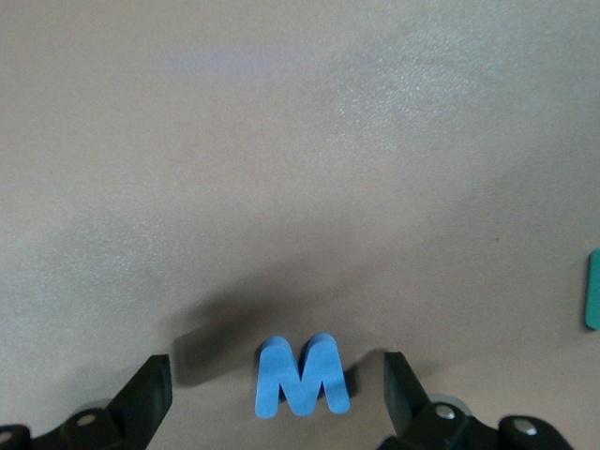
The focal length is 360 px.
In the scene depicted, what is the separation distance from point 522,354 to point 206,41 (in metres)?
0.178

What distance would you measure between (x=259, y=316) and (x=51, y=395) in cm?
9.6

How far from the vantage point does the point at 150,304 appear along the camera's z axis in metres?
0.148

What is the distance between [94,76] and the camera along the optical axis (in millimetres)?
137

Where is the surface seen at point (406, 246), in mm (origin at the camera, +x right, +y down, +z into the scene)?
(42, 8, 145)

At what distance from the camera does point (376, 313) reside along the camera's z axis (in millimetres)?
148

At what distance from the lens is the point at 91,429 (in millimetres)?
99

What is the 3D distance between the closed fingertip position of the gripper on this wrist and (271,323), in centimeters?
2.5

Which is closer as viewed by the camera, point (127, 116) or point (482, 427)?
point (482, 427)

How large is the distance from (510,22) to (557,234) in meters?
0.084

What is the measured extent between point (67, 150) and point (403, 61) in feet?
0.440

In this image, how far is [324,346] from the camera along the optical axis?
0.464ft

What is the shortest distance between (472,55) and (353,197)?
0.069m

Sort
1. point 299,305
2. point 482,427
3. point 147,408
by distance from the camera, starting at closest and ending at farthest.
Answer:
point 482,427 → point 147,408 → point 299,305

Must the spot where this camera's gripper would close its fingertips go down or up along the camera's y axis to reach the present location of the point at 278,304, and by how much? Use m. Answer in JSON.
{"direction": "up", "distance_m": 0.028}

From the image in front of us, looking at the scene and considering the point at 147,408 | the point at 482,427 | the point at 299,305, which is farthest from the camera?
the point at 299,305

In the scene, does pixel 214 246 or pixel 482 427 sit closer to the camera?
pixel 482 427

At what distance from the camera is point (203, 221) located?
0.472 feet

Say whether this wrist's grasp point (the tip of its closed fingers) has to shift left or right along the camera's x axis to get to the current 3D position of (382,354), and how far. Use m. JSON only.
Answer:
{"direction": "right", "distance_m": 0.044}

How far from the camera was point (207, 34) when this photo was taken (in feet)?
0.442

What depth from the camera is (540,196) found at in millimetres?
142

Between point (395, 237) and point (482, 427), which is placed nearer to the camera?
point (482, 427)

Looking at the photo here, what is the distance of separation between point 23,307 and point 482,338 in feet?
0.625

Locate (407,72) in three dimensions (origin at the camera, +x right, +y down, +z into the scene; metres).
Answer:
(0.040, -0.058, 0.137)

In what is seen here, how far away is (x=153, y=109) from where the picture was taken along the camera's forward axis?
13.8 centimetres

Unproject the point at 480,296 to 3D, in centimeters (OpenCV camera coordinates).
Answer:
(7.3, 2.9, 14.7)

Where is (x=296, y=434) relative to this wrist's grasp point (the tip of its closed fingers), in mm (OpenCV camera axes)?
(8, 30, -9)
